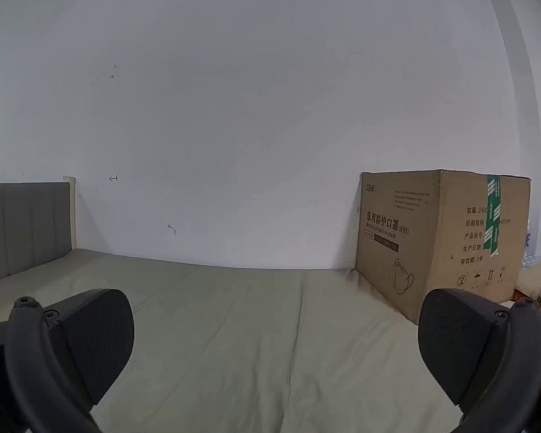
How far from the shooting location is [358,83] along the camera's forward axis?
3.803 ft

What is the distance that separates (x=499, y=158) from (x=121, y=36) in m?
2.546

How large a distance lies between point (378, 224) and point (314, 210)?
12.75 inches

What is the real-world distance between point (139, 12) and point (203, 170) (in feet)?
3.355

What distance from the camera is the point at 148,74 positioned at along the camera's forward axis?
108.3cm

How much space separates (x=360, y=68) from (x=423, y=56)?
0.483m

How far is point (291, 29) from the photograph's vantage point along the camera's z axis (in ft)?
3.584

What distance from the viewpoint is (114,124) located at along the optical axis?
3.642ft

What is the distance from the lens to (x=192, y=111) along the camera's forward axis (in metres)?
1.130

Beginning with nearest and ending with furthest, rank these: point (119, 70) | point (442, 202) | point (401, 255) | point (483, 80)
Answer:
point (442, 202)
point (401, 255)
point (119, 70)
point (483, 80)

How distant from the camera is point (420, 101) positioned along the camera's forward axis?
3.914 feet

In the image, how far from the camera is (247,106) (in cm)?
114.4

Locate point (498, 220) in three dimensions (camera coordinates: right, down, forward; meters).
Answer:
(0.790, 0.054, 0.669)

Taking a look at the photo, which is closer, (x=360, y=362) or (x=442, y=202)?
(x=360, y=362)

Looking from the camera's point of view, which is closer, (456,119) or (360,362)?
(360,362)

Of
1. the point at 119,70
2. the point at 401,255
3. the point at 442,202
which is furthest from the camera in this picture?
the point at 119,70

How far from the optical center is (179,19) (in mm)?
1042

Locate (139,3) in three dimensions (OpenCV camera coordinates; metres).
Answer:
(-0.783, -1.193, 1.001)

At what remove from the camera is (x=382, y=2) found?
1.086 m

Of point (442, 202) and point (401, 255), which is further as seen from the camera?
point (401, 255)

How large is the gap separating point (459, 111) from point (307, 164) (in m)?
1.070

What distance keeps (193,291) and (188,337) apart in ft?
0.983

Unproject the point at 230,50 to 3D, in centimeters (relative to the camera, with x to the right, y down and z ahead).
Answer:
(-20.6, -82.4, 109.3)
